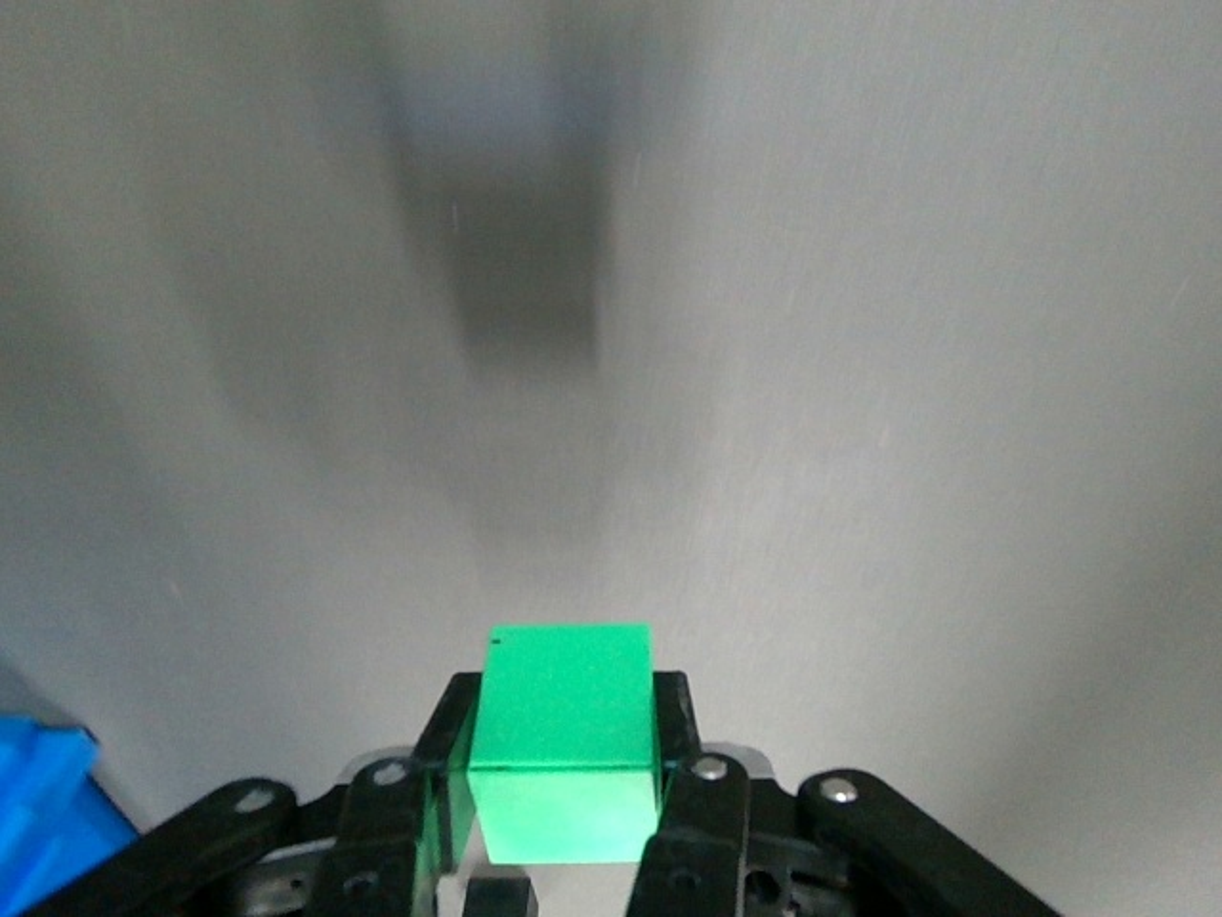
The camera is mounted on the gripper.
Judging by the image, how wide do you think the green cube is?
1.2 inches

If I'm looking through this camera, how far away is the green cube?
4.8 inches

